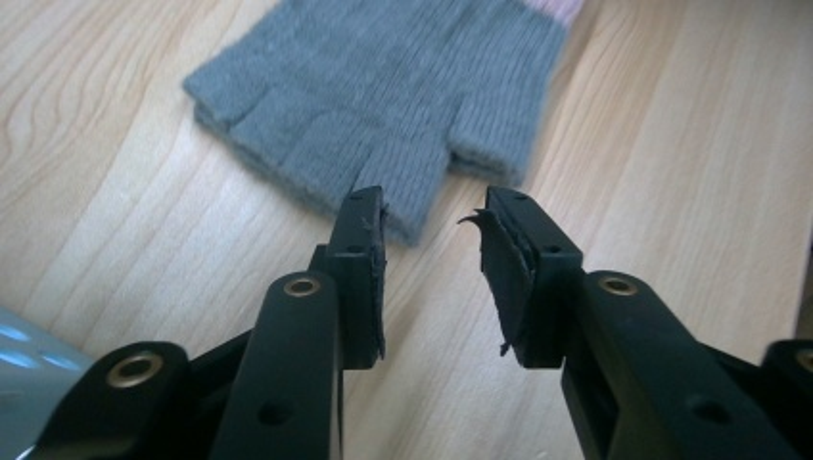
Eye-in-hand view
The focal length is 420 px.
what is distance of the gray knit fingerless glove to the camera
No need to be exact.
149 mm
